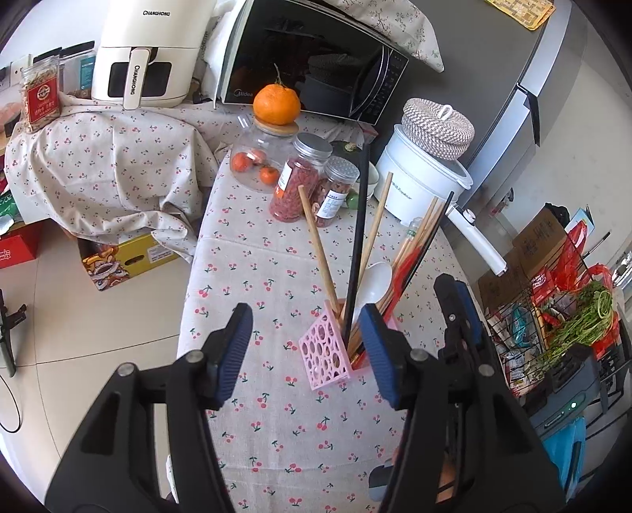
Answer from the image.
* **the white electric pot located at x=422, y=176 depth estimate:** 18 inches
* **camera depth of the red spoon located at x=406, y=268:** 8 inches
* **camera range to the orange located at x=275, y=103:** 13 inches
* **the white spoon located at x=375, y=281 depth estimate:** 9 inches
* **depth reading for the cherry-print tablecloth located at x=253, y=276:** 13 inches
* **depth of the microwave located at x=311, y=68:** 16 inches
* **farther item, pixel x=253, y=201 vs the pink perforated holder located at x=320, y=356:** pixel x=253, y=201
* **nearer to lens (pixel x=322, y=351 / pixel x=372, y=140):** pixel x=322, y=351
